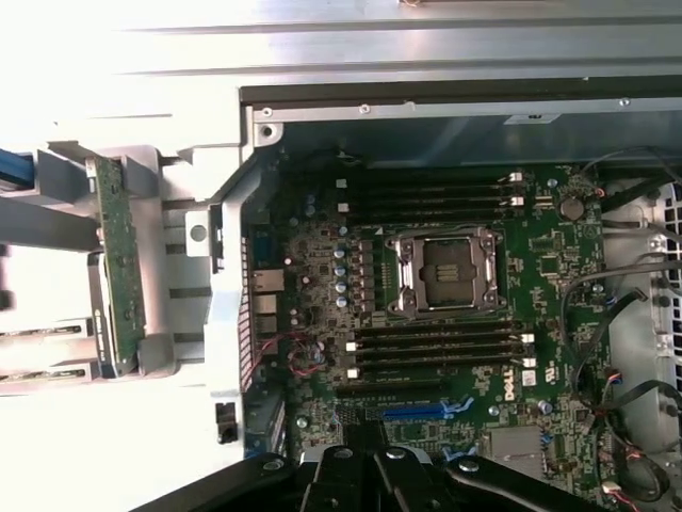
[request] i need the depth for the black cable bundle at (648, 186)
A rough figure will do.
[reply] Roughly 38 cm.
